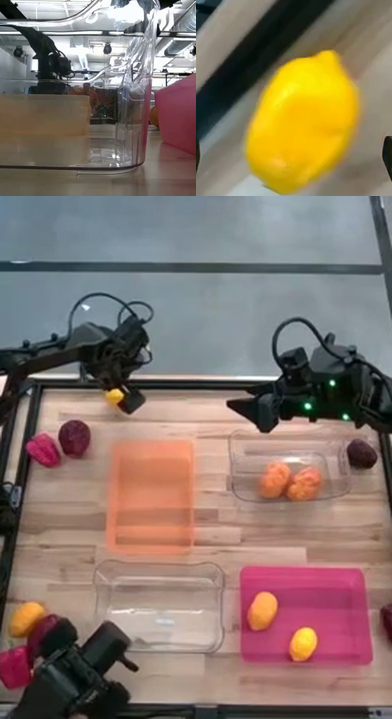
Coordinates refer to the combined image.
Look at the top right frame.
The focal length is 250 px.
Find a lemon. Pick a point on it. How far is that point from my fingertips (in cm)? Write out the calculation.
Where the fingertips would meet: at (294, 149), depth ≈ 11.0 cm
Lemon: at (302, 122), depth ≈ 10.4 cm
Forward = object depth - fingertip depth = 10.4 - 11.0 = -0.6 cm
Right of the fingertips ≈ 0.3 cm
Down from the fingertips ≈ -1.2 cm
Total distance = √(forward² + right² + down²) = √((-0.6)² + 0.3² + (-1.2)²) = 1.4 cm
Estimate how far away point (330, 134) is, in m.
0.10
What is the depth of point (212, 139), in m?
0.17
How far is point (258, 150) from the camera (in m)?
0.11
